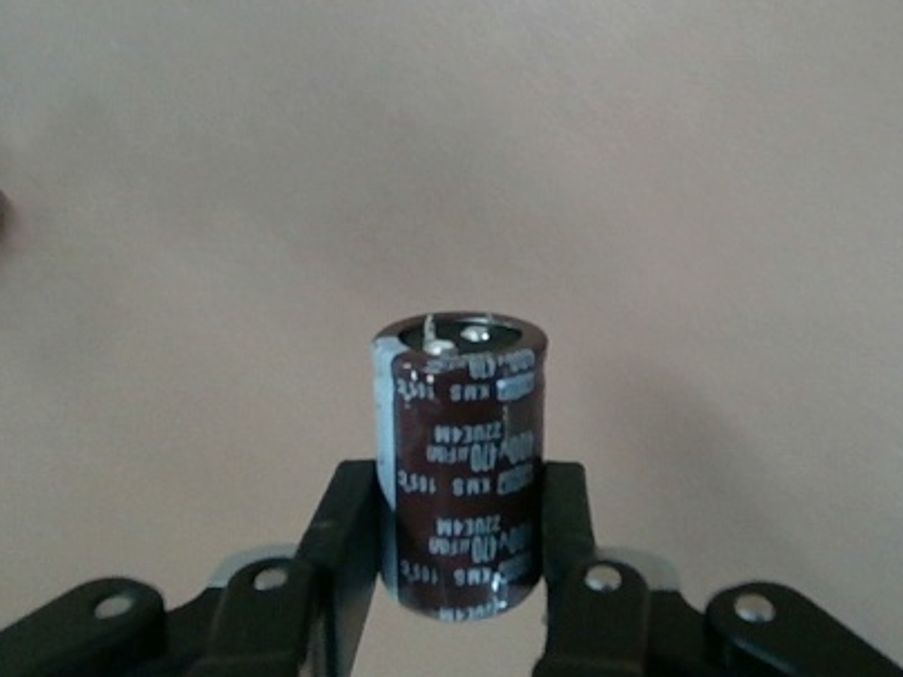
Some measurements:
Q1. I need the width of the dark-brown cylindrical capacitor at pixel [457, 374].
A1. 2.8 centimetres

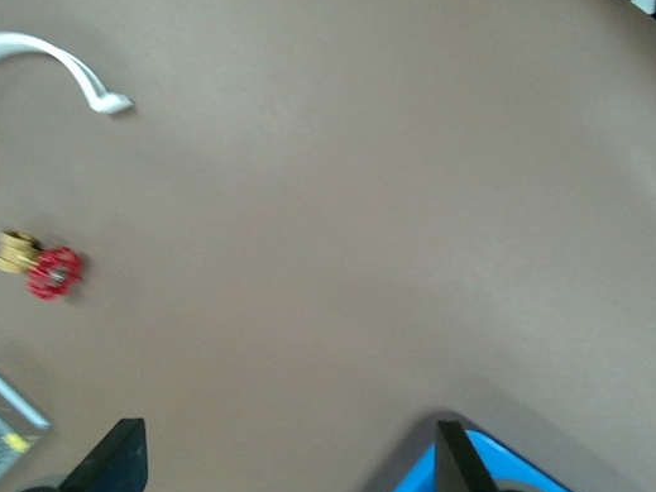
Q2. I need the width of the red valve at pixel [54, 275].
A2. 3.9 centimetres

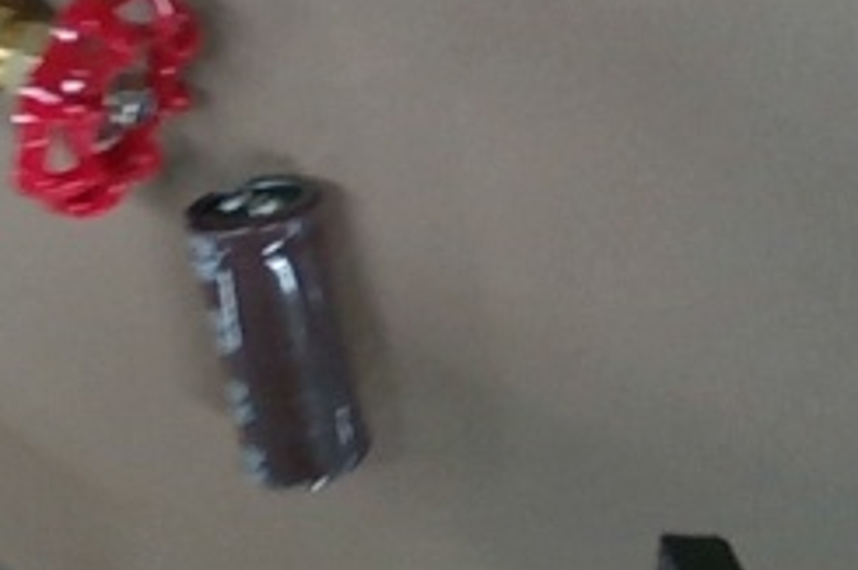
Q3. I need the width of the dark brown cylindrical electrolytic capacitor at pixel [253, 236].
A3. 2.6 centimetres

